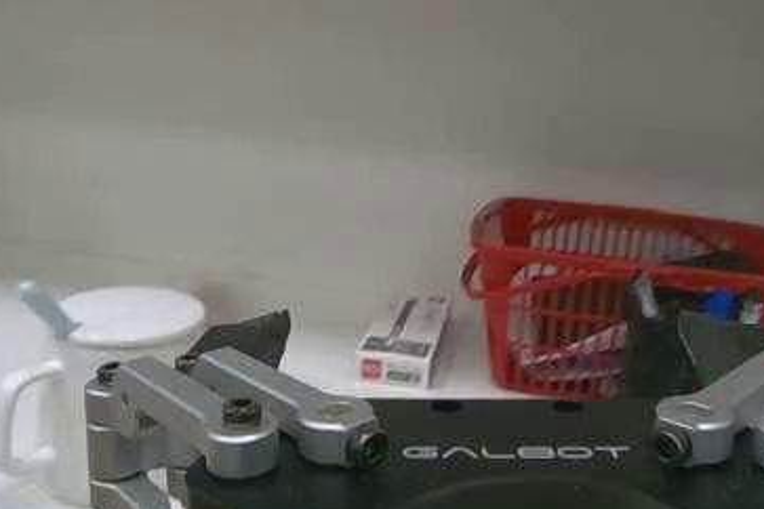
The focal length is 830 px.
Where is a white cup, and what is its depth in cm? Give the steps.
Pixel: (127, 322)
Opposite edges: (22, 477), (145, 289)
Size in pixels = √((145 − 22)² + (477 − 289)²) = 225 px
Real size ≈ 11.7 cm
Depth = focal length × real size ÷ size in pixels = 830 × 11.7 ÷ 225 = 43.2 cm
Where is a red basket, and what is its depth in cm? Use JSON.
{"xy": [552, 268], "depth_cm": 58.8}
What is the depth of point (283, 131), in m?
0.802
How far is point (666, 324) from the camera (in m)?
0.481
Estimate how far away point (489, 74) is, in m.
0.754
